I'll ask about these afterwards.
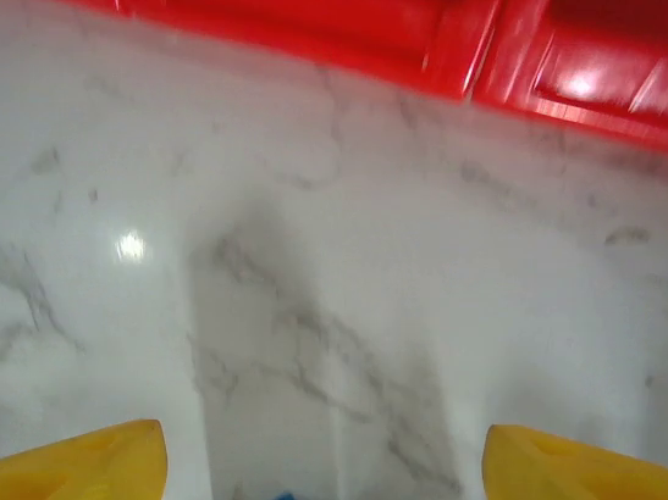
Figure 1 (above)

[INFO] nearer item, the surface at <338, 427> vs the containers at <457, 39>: The containers at <457, 39>
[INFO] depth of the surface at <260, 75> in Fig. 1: 0.191 m
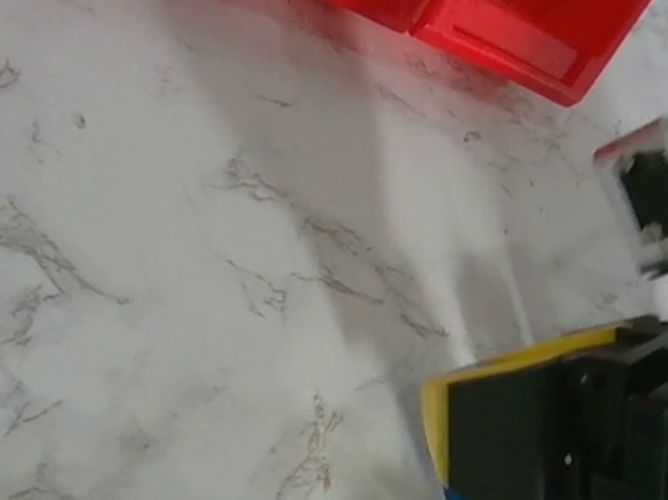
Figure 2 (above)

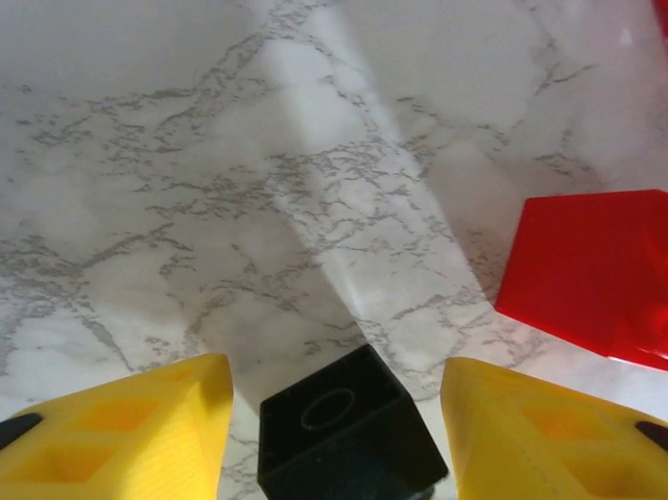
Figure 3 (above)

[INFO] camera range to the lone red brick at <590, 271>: 0.081 m
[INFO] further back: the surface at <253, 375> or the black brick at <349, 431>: The surface at <253, 375>
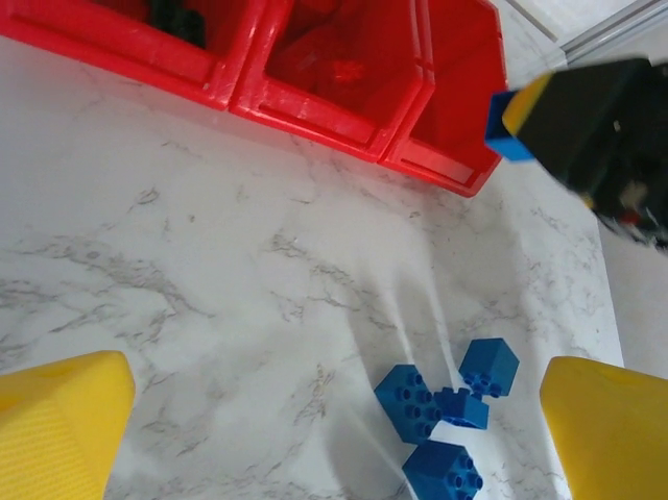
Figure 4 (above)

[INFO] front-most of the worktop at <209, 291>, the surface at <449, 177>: The worktop at <209, 291>
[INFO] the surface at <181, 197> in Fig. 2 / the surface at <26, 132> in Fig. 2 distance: 0.055 m
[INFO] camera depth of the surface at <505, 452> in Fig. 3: 0.061 m
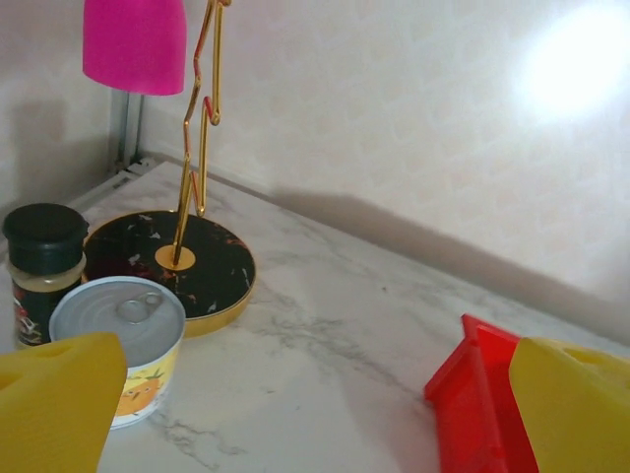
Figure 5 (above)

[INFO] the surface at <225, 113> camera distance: 0.506 m
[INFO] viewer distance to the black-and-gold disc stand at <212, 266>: 0.361 m
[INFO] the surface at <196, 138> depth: 0.530 m
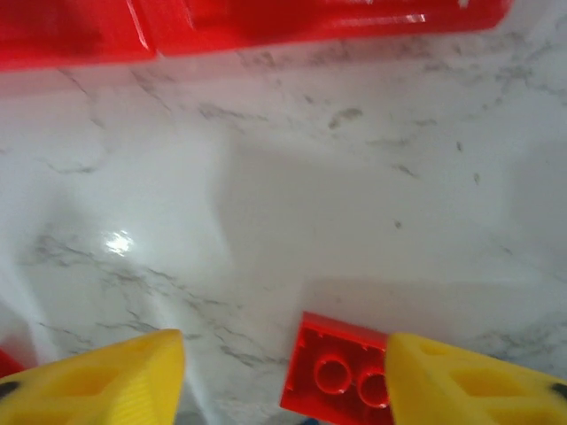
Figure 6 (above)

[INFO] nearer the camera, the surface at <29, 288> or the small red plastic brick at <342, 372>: The small red plastic brick at <342, 372>
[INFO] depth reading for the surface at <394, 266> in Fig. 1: 0.177 m
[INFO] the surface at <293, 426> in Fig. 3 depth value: 0.083 m
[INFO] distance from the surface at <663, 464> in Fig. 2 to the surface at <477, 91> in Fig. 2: 0.243 m
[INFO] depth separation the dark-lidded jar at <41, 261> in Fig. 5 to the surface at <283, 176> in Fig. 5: 0.319 m
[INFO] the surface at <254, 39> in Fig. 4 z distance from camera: 0.225 m
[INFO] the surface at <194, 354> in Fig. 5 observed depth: 0.305 m
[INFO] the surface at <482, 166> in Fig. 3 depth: 0.106 m
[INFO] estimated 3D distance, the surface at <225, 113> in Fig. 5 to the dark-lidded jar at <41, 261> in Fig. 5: 0.341 m
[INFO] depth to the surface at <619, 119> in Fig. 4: 0.178 m
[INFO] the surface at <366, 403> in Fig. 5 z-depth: 0.320 m
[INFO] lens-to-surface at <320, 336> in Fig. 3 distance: 0.103 m
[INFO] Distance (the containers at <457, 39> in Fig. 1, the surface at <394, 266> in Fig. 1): 0.077 m
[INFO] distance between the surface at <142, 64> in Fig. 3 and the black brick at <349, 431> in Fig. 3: 0.090 m
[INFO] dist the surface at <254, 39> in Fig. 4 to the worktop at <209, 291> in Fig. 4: 0.146 m
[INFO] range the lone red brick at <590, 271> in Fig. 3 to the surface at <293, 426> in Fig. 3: 0.068 m
